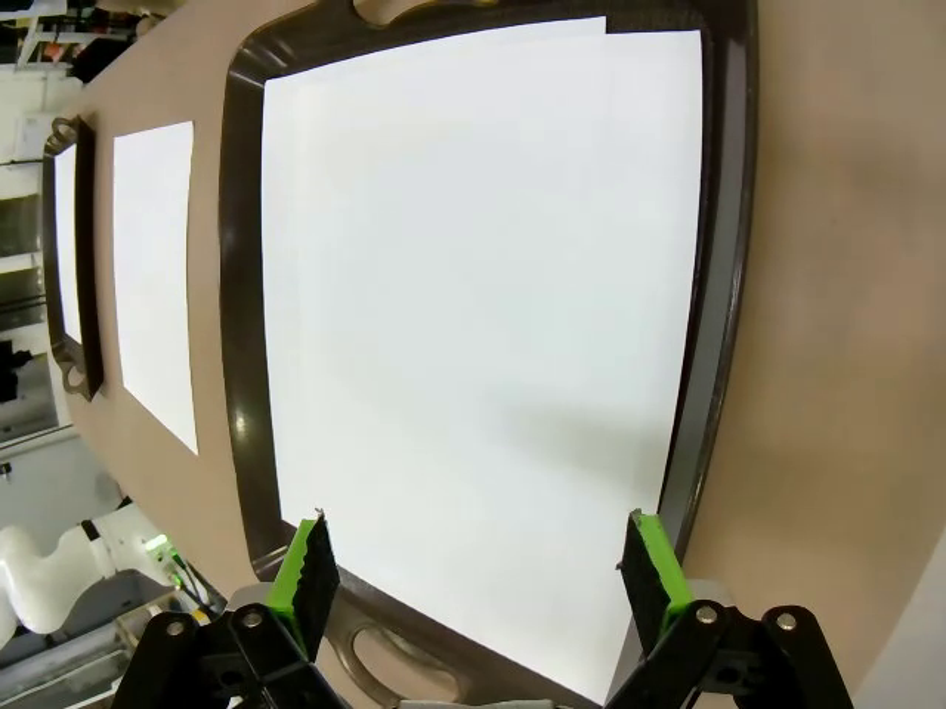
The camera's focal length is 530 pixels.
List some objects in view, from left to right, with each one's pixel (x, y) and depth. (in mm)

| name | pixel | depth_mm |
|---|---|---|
| white paper sheet | [65, 161] | 593 |
| dark brown tray | [82, 367] | 663 |
| white paper sheet | [151, 167] | 407 |
| dark brown tray | [324, 31] | 231 |
| white paper sheet | [479, 250] | 216 |

